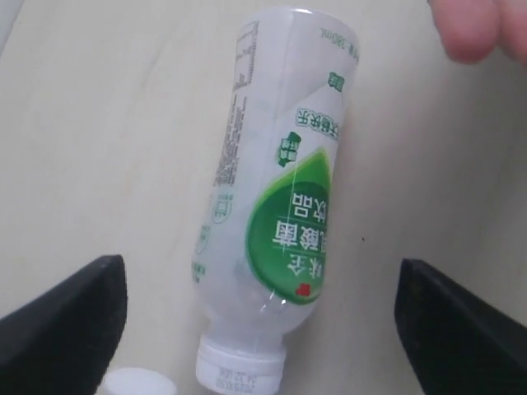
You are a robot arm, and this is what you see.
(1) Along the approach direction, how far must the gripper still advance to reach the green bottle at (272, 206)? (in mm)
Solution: About 57 mm, forward only.
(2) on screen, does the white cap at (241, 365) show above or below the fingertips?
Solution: The white cap at (241, 365) appears below the fingertips in the 2D image.
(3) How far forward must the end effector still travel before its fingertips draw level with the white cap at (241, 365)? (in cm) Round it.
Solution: The white cap at (241, 365) is 3 cm ahead.
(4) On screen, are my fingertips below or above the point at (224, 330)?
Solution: The fingertips appear above the point at (224, 330) in the image.
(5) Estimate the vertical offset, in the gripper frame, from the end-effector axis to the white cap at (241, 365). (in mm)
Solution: Move the gripper 63 mm down.
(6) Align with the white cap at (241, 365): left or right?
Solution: The answer is left.
